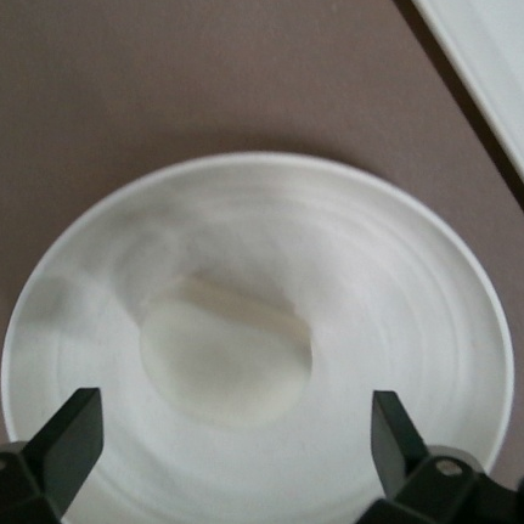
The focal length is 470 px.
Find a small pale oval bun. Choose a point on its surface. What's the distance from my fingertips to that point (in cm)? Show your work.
Where the fingertips would meet: at (236, 419), depth ≈ 16.4 cm
Small pale oval bun: at (226, 351), depth ≈ 19.5 cm
Ahead = object depth - fingertip depth = 19.5 - 16.4 = 3.1 cm
Right of the fingertips ≈ -0.6 cm
Down from the fingertips ≈ -1.6 cm
Total distance = √(ahead² + right² + down²) = √(3.1² + (-0.6)² + (-1.6)²) = 3.5 cm
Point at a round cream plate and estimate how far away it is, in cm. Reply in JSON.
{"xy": [444, 309], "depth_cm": 19.0}
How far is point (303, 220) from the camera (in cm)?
18.3
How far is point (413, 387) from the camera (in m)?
0.203
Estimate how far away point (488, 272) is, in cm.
19.5
